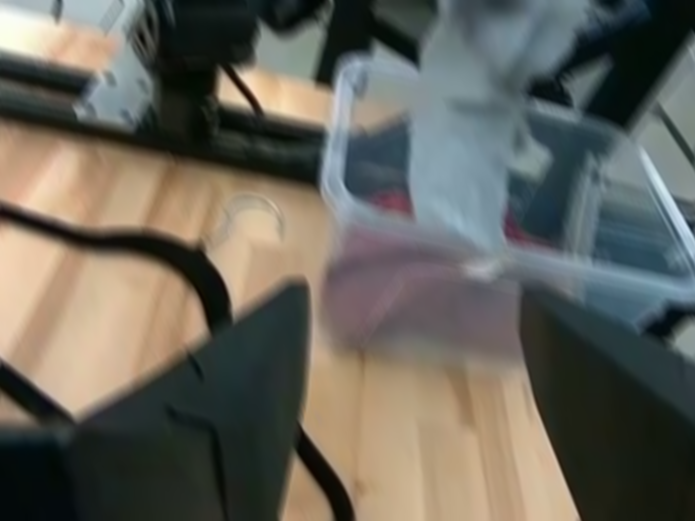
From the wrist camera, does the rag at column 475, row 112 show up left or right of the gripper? Right, as far as I can tell.
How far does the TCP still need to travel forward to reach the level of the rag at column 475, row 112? About 214 mm along the axis.
